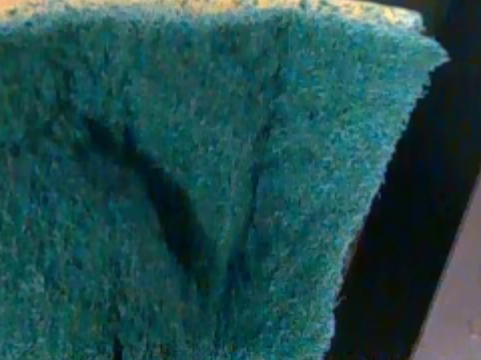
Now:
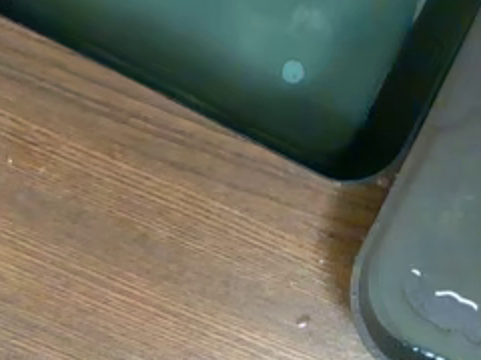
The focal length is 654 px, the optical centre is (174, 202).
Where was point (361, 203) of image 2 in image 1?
out of view
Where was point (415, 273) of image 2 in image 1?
out of view
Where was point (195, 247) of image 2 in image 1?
out of view
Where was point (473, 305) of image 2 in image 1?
out of view
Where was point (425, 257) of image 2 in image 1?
out of view
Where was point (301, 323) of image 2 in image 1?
out of view
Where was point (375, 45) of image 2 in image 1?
out of view
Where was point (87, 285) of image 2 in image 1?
out of view
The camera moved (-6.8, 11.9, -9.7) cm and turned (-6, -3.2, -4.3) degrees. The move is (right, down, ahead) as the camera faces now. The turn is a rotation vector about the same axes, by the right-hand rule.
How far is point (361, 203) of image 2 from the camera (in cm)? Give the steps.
Same point in image 1: out of view, so can't triangulate
Estimated depth ≈ 30.1 cm
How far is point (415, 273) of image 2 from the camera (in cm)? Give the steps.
Same point in image 1: out of view, so can't triangulate
Estimated depth ≈ 30.5 cm
